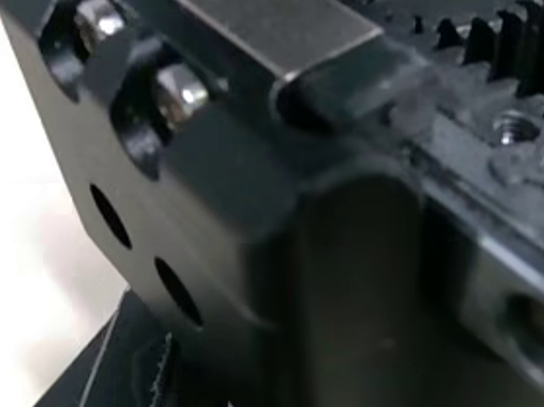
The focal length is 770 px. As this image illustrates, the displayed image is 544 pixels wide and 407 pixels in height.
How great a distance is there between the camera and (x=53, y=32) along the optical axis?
6.3 cm

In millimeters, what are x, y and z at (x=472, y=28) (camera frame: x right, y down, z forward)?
(16, -14, 61)

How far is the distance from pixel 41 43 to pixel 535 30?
0.04 meters

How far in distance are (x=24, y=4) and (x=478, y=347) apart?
0.151 ft

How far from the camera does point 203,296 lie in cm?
5.9

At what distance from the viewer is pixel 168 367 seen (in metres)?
0.07

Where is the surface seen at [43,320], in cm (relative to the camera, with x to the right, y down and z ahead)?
(-3.9, 2.0, 13.6)

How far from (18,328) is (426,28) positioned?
9.9 cm

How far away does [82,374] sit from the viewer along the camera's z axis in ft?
0.23

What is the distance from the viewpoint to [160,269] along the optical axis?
6.4 centimetres

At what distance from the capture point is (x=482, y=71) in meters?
0.06

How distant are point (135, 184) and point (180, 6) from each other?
0.01 metres

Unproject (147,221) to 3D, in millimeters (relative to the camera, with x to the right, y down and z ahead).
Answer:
(-10, 1, 62)

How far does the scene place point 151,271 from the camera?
0.07 metres

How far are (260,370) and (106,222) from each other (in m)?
0.02

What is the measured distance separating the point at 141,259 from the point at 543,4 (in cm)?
4.0

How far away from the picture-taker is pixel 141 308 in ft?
0.25

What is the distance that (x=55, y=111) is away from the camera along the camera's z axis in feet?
0.22
